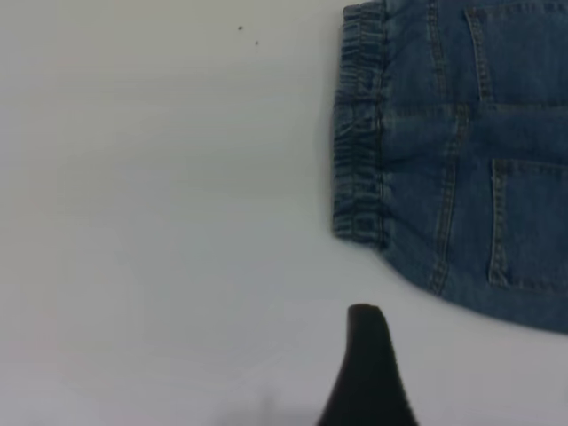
i need the depth for point (76, 207)
Measure in cm. About 46.1 cm.
i need the depth for point (487, 375)
Measure in cm. About 40.9 cm.
i need the depth for point (106, 34)
Measure in cm. About 54.1 cm.
i need the depth for point (451, 145)
Measure in cm. About 46.3 cm.
i need the depth for point (220, 368)
Measure in cm. About 40.5 cm.
i need the depth for point (540, 43)
Measure in cm. About 49.3 cm.
